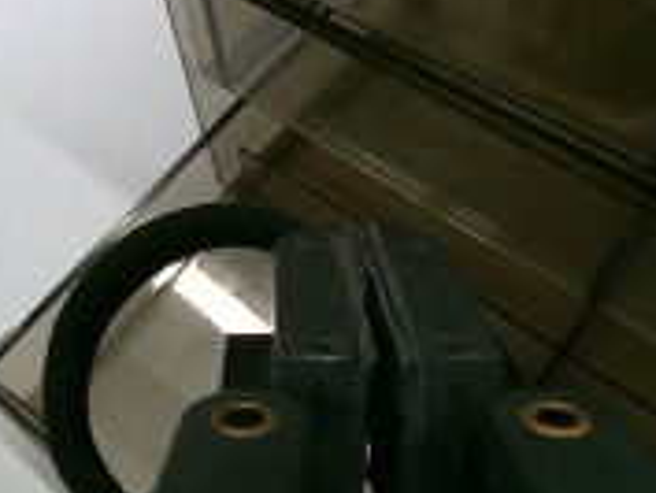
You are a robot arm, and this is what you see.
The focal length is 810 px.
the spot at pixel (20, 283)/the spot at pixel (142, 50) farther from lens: spot at pixel (142, 50)
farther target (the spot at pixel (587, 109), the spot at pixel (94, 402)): spot at pixel (94, 402)
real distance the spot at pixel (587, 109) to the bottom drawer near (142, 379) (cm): 10.4
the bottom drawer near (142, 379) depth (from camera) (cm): 16.0
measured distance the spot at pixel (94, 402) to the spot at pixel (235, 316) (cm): 3.3
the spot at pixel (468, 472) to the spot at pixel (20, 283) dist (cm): 12.9
